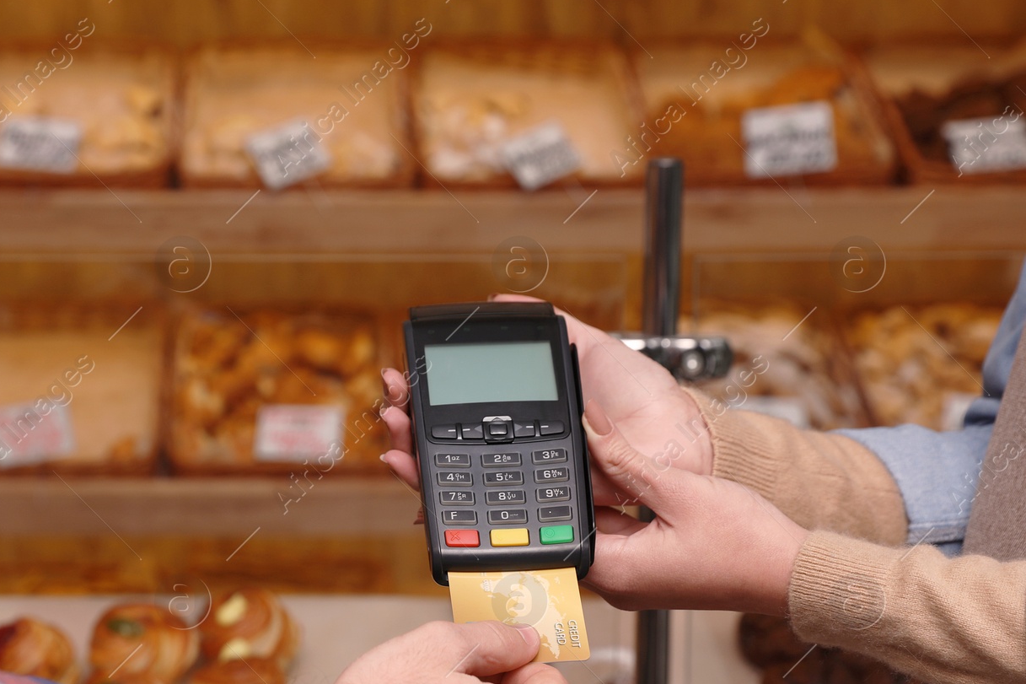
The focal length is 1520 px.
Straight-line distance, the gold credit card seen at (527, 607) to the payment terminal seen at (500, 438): nine centimetres.
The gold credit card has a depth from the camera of seventy-nine centimetres.
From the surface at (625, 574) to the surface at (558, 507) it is five centimetres.
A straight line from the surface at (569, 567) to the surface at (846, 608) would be fourteen centimetres long.
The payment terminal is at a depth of eighty-one centimetres.
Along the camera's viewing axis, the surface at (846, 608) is seventy-six centimetres out.
